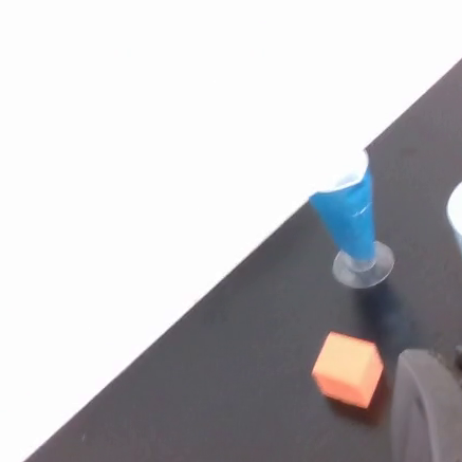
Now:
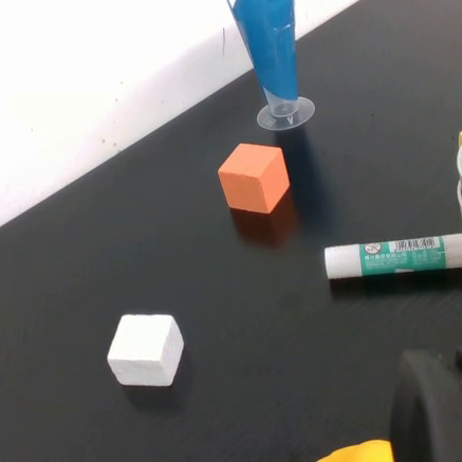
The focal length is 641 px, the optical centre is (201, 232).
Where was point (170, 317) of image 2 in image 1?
out of view
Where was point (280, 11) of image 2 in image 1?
[358, 201]
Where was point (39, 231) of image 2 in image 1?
[135, 406]
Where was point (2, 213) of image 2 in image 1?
[96, 385]
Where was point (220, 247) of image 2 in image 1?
[322, 449]
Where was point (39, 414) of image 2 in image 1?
out of view
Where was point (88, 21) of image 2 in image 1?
[163, 204]
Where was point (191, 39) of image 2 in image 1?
[259, 186]
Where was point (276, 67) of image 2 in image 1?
[355, 240]
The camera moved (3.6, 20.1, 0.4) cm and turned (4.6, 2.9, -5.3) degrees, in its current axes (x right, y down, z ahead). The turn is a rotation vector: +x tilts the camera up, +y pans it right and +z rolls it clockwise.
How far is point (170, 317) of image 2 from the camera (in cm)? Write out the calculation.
Same point in image 1: out of view, so can't triangulate
Depth by eye ≈ 39.7 cm
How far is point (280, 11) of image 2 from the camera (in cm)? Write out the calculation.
Same point in image 1: (358, 201)
Lens distortion: small
Without the rotation = (358, 201) rotated by (-4.6, -2.9, 5.3) degrees = (324, 265)
Disparity in y = 265 − 11 = 254 px
Pixels from centre = 265 − 232 = 33 px
Depth = (focal length × move down − pixels from centre × move ahead) / disparity = (641 × 20.1 − 33 × 0.4) / 254 = (12884.1 − 13.2) / 254 = 12870.9 / 254 = 50.7 cm
